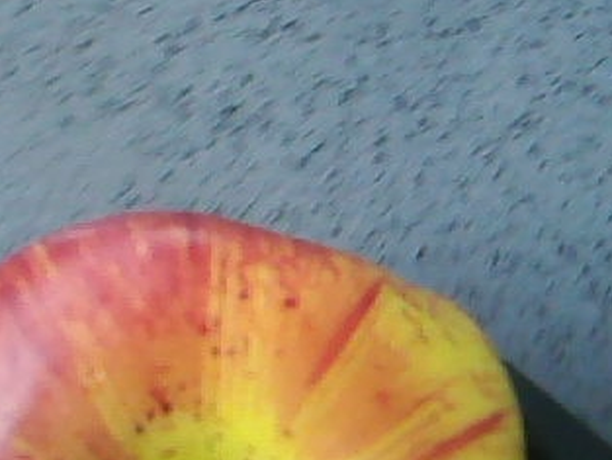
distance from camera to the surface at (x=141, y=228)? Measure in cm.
9.4 cm
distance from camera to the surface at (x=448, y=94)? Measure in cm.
21.3 cm
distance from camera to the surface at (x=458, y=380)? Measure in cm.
9.9 cm
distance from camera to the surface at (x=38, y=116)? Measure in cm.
20.9 cm
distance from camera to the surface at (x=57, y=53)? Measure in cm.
21.1 cm
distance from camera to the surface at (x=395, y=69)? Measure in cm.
21.2 cm
